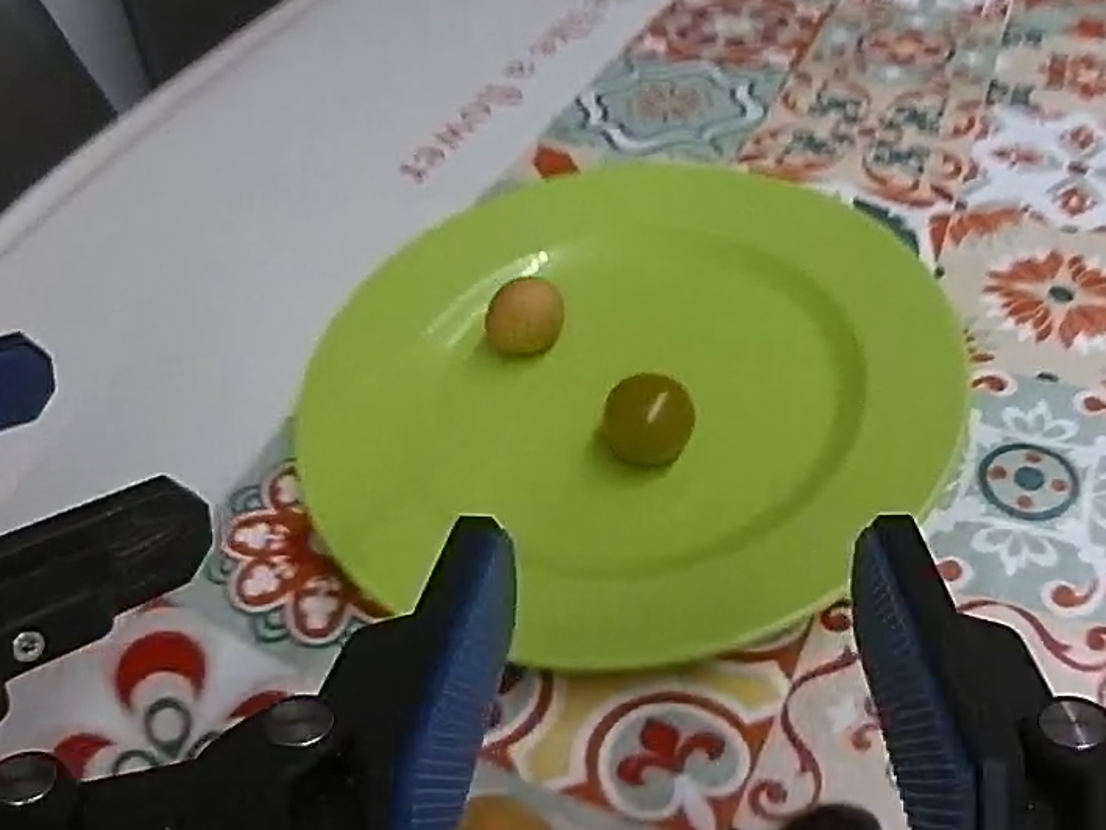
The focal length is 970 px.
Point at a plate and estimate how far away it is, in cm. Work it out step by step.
Location: (811, 342)
Endpoints: (303, 481), (964, 352)
Span in pixels = √((964 − 303)² + (481 − 352)²) = 673 px
True span ≈ 21.4 cm
Depth = focal length × true span / span in pixels = 970 × 21.4 / 673 = 30.8 cm
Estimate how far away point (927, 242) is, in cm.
37.6
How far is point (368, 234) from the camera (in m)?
0.41
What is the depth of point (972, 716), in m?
0.08
